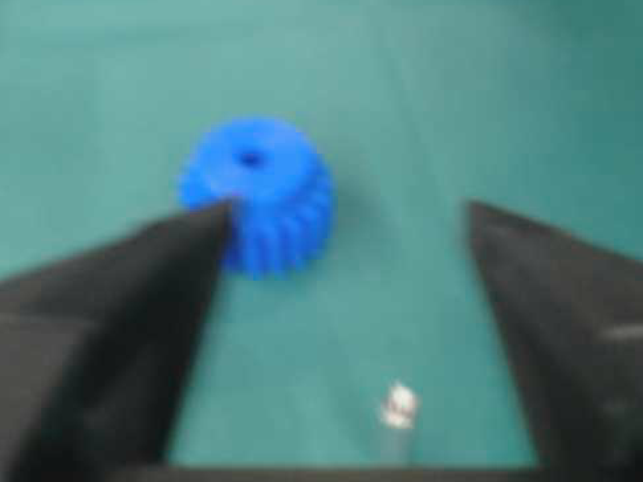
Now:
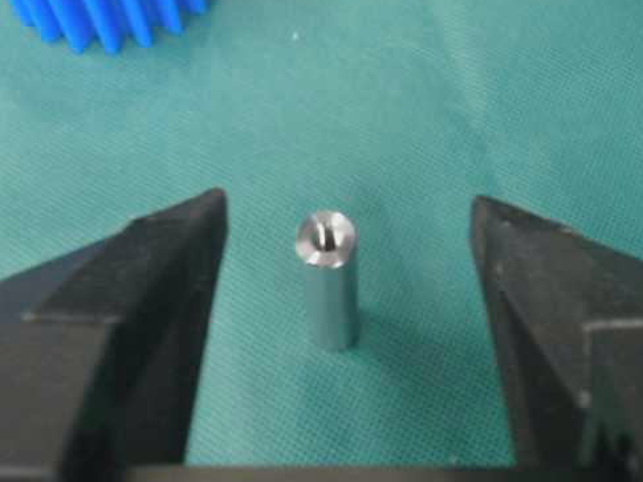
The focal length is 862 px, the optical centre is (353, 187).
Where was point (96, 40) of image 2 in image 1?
[244, 266]
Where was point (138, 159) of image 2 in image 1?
[270, 347]
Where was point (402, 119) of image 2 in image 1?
[443, 335]
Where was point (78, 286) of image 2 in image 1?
on the gripper
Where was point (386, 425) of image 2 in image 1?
out of view
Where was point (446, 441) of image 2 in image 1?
out of view
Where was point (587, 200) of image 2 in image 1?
hidden
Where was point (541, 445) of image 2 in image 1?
on the gripper
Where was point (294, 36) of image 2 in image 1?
[375, 274]
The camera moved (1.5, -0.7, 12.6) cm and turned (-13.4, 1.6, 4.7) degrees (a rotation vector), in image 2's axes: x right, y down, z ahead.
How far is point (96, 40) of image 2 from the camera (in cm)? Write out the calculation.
In image 1: (244, 266)
Lens distortion: small
With the camera's turn undone = (244, 266) rotated by (13.4, -1.6, -4.7) degrees = (217, 73)
Shift in x = 217 - 96 = 121 px
Pixels from centre = 217 - 353 = -136 px
Depth = (focal length * move right - pixels from centre * move ahead) / shift = (862 * 1.5 - (-136) * 12.6) / 121 = (1293 - (-1713.6)) / 121 = 3006.6 / 121 = 24.8 cm
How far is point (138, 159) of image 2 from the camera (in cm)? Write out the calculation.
In image 1: (270, 347)
Lens distortion: small
With the camera's turn undone = (270, 347) rotated by (13.4, -1.6, -4.7) degrees = (252, 151)
Shift in x = 252 - 138 = 114 px
Pixels from centre = 252 - 353 = -101 px
Depth = (focal length * move right - pixels from centre * move ahead) / shift = (862 * 1.5 - (-101) * 12.6) / 114 = (1293 - (-1272.6)) / 114 = 2565.6 / 114 = 22.5 cm
